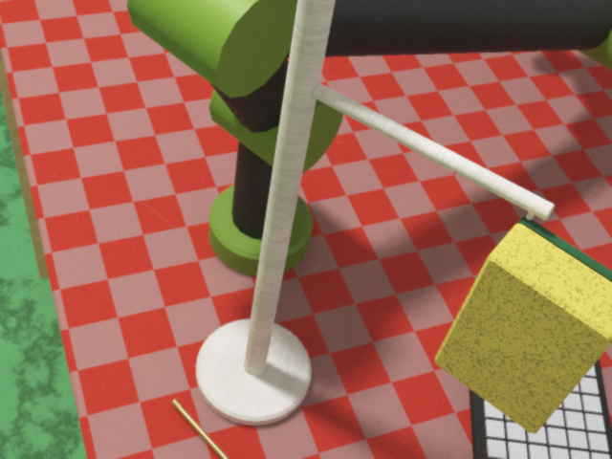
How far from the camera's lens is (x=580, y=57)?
1120mm

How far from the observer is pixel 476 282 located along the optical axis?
0.431m

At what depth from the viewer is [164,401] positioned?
2.373 feet

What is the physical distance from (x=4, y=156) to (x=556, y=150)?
1381mm

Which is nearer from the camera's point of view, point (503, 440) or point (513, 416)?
point (513, 416)

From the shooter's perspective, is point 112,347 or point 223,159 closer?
point 112,347

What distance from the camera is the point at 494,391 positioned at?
18.67 inches

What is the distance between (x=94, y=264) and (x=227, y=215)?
0.139 m

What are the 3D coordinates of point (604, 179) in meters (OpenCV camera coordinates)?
(0.356, -0.060, 0.976)

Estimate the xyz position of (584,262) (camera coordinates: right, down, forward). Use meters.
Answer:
(0.143, 0.017, 0.419)

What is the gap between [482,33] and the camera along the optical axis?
702 millimetres

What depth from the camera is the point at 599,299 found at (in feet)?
1.327

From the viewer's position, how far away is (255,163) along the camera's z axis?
2.380ft

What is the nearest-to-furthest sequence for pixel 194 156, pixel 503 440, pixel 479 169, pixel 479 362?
1. pixel 479 169
2. pixel 479 362
3. pixel 503 440
4. pixel 194 156

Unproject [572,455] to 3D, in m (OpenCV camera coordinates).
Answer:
(0.236, 0.200, 0.724)

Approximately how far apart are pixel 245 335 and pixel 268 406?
75 mm

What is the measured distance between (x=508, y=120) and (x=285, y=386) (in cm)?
48.0

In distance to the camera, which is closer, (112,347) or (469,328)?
(469,328)

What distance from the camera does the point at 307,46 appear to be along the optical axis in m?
0.447

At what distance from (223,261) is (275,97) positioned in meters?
0.238

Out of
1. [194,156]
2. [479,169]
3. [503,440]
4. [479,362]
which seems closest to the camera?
[479,169]

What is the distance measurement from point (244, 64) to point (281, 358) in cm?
30.8

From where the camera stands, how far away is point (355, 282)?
83.2cm
